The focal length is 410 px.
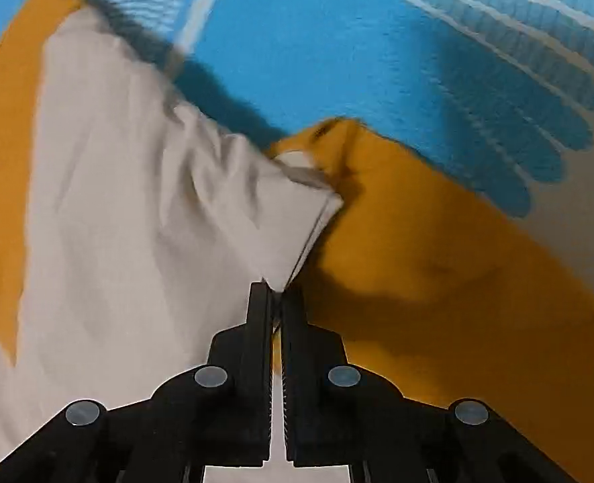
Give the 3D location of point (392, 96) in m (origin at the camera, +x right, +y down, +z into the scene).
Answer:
(0.031, -0.046, 0.125)

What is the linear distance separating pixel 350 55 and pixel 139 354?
5.79 inches

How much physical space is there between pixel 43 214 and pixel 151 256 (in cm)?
10.0

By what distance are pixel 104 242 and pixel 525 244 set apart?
0.158 metres

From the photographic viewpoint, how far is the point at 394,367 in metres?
0.122

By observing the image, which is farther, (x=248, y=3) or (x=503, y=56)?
(x=248, y=3)

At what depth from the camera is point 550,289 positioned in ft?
0.339

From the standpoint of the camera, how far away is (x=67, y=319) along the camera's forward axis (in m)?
0.191

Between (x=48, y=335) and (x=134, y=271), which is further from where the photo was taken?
(x=48, y=335)

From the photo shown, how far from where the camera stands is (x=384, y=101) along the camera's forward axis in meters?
0.126

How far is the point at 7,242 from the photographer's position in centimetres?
21.3

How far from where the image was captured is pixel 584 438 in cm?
9.8

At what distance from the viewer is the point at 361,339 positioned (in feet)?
0.408

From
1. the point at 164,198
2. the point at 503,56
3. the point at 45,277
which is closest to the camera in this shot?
the point at 503,56

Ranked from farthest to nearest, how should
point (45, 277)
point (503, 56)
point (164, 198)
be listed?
point (45, 277)
point (164, 198)
point (503, 56)

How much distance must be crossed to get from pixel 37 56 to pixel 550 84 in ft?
0.887

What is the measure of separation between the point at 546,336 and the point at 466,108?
0.239 ft

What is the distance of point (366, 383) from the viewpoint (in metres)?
0.081

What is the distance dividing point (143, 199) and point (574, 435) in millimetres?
167

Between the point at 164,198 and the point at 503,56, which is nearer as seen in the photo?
the point at 503,56

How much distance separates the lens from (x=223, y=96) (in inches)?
6.01

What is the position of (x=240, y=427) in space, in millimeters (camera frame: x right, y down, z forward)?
(-10, 36, 73)

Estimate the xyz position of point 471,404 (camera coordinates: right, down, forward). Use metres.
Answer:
(0.035, 0.033, 0.074)
